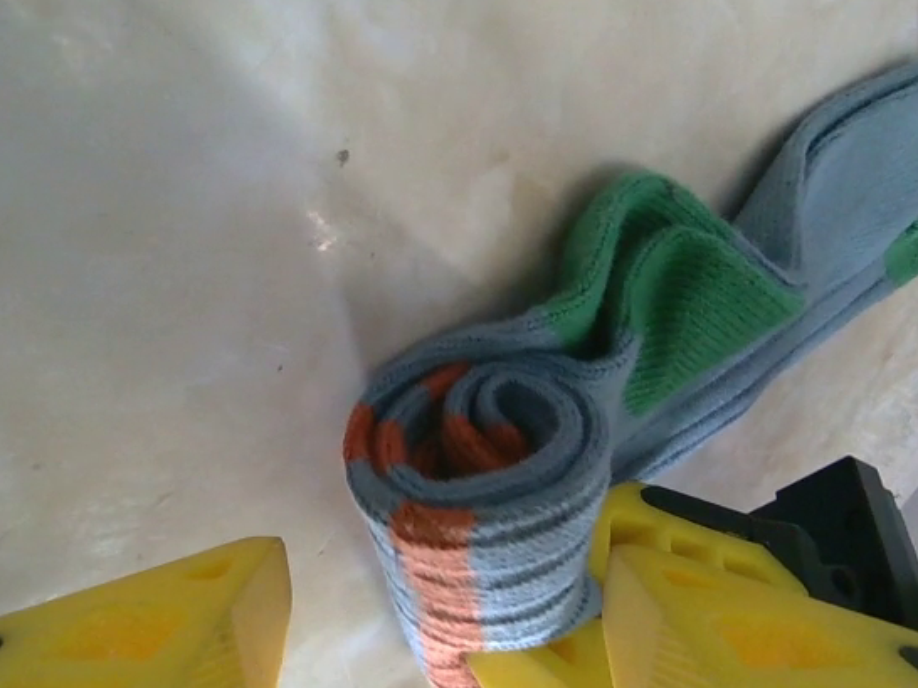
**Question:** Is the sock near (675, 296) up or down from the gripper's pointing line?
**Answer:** up

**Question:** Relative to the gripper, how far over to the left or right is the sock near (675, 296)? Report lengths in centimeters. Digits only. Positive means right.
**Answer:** 4.3

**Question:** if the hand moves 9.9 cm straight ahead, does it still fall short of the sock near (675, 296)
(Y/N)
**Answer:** N

